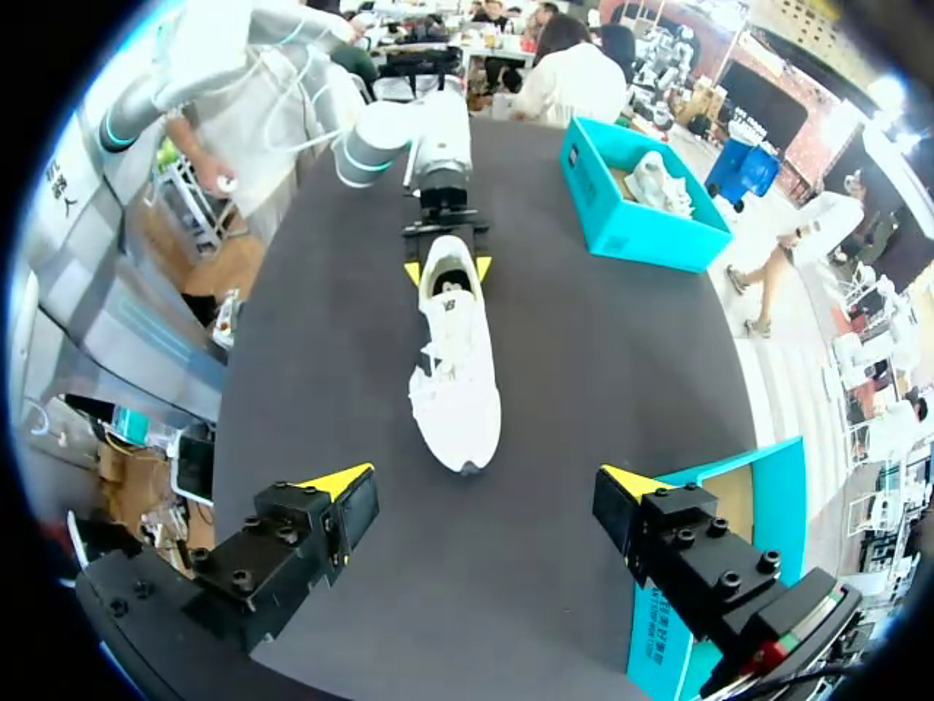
Do you know how wide the shoe near <453, 383> is (cm)? Use a full sentence.
Answer:
In reality, the shoe near <453, 383> is 8.7 cm wide.
